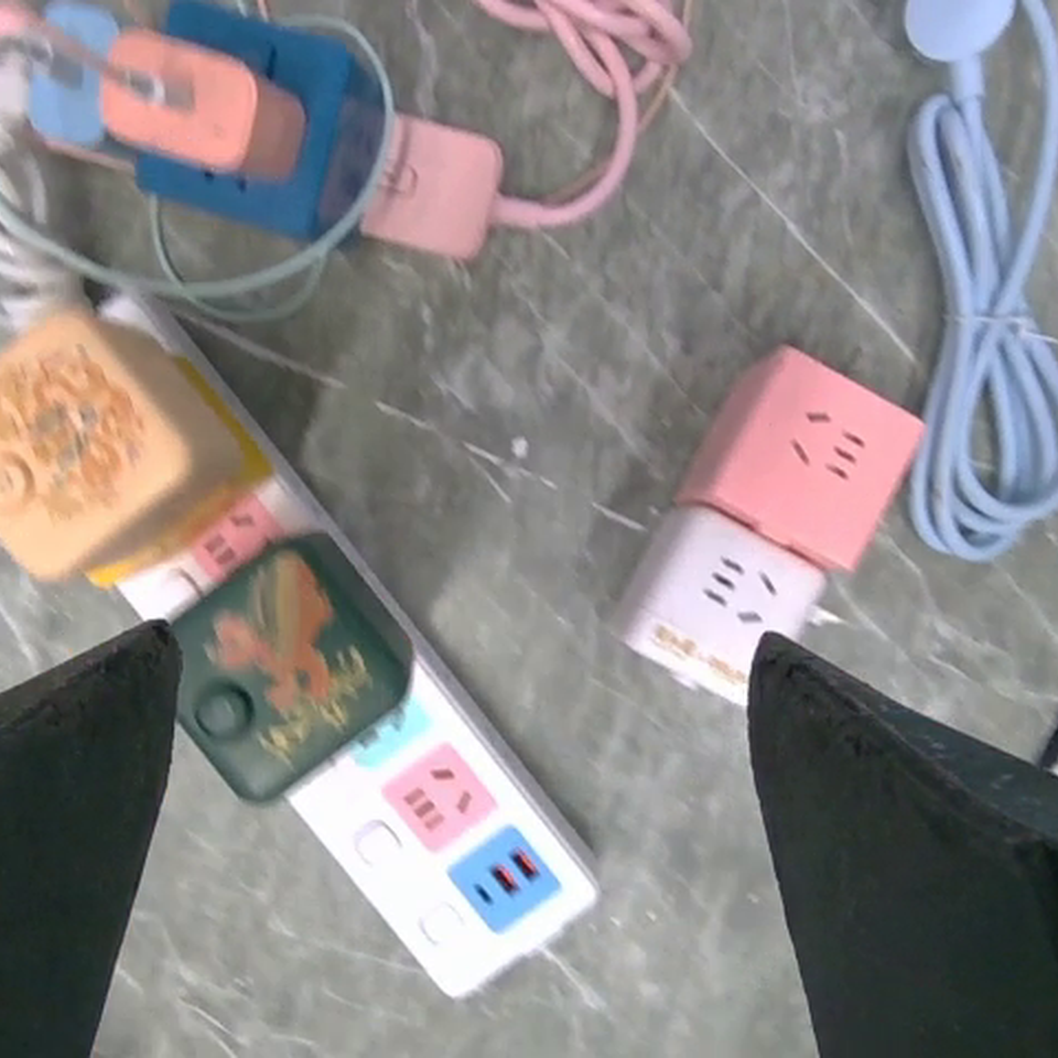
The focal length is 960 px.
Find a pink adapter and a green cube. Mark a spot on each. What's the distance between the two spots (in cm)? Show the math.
Pink adapter: pixel (234, 111), depth ~ 24.8 cm
Green cube: pixel (289, 664), depth ~ 25.1 cm
Gap in the image plane ~ 14.6 cm
Depth gap = 25.1 - 24.8 = 0.3 cm
Distance = sqrt(gap in the image plane**2 + depth gap**2) = sqrt(14.6**2 + 0.3**2) = 14.6 cm
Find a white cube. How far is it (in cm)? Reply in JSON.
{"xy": [715, 605], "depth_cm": 33.6}
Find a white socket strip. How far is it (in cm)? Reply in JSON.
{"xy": [452, 816], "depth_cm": 37.6}
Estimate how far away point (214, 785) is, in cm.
40.7
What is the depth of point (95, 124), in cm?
30.6
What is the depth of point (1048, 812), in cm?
8.0
